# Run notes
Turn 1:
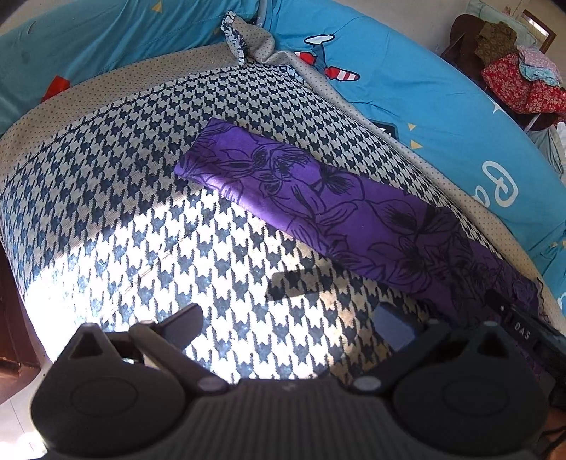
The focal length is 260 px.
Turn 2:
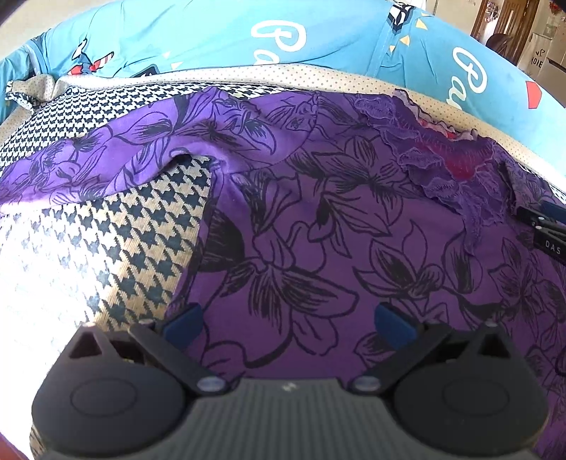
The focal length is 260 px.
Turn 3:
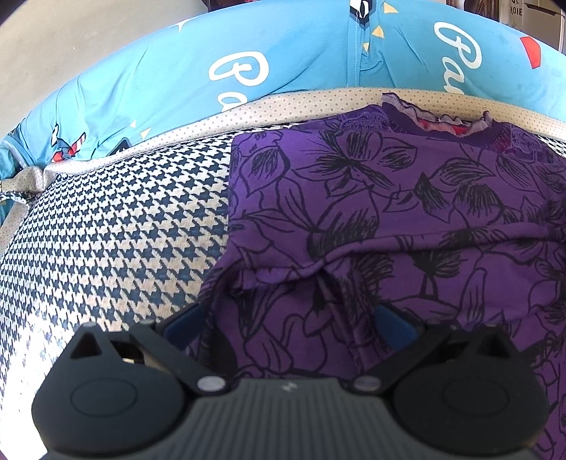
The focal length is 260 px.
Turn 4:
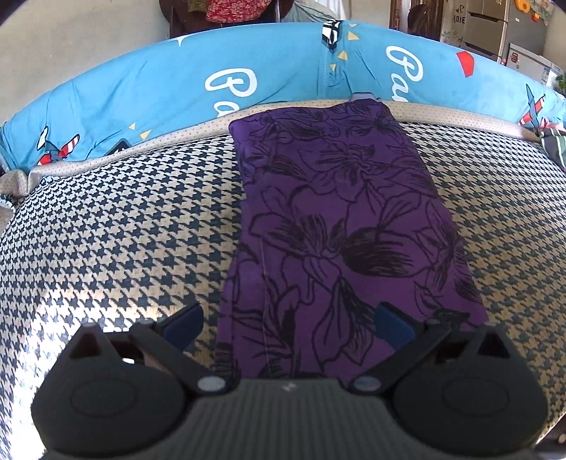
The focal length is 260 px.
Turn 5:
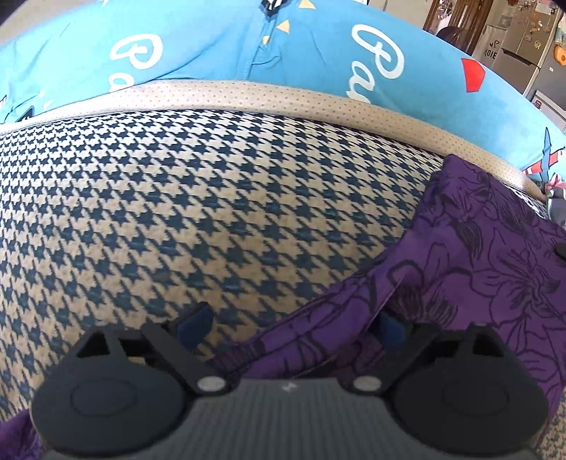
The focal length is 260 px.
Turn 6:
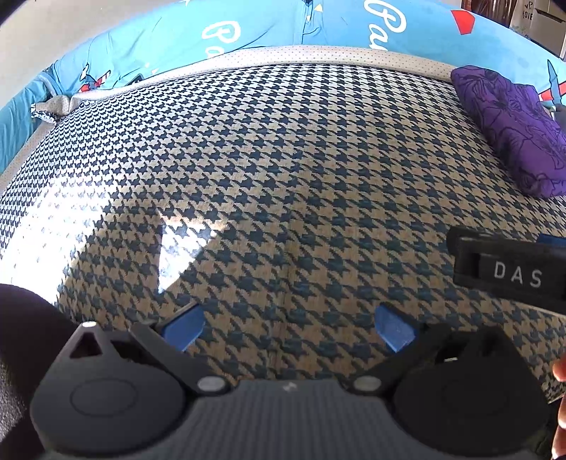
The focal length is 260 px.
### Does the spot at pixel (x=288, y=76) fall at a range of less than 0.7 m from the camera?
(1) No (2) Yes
2

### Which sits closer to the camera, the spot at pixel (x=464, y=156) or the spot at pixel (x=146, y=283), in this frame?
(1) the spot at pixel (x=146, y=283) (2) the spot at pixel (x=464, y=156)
1

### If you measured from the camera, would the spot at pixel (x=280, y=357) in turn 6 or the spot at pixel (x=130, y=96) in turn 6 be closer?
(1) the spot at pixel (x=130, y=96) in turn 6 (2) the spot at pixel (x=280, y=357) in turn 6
2

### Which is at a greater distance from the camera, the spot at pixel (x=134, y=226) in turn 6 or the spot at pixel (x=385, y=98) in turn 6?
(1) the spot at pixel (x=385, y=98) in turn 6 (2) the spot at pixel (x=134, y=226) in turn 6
1

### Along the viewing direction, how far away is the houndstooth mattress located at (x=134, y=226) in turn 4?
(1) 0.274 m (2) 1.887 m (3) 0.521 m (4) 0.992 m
1

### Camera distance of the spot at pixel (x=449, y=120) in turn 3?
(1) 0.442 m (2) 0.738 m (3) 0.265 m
3

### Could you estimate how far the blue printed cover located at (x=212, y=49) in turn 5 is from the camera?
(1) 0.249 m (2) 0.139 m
1

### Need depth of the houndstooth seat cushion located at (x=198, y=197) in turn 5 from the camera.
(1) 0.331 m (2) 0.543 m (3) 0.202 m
3

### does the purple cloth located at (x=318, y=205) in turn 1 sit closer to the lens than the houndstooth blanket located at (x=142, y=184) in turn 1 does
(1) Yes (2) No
2

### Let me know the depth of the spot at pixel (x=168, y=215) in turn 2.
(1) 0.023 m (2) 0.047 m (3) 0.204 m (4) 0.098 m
3

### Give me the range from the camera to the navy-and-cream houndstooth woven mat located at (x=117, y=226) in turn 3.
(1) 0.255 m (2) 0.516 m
1

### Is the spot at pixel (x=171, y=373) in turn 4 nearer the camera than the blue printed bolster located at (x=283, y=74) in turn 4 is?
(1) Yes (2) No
1

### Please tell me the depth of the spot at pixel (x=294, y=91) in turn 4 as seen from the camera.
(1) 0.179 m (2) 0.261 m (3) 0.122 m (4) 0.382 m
4

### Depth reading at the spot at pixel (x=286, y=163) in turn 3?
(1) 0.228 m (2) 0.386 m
1

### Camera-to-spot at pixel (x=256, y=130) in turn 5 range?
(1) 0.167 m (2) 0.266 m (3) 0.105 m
2

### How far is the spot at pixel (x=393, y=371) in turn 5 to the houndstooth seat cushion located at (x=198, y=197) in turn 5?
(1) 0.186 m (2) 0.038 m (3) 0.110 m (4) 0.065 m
1

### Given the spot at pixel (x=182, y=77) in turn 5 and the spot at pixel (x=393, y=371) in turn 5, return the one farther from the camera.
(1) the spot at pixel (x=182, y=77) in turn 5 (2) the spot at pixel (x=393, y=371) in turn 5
1

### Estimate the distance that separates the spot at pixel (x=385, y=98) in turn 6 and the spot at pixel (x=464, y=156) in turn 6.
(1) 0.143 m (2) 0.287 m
1

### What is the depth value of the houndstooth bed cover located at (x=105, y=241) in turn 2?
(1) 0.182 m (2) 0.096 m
1

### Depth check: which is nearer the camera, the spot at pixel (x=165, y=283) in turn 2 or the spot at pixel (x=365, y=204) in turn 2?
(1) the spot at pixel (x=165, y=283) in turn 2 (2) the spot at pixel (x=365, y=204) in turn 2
1

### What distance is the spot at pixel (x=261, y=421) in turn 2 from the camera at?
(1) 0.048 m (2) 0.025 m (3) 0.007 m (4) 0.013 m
1

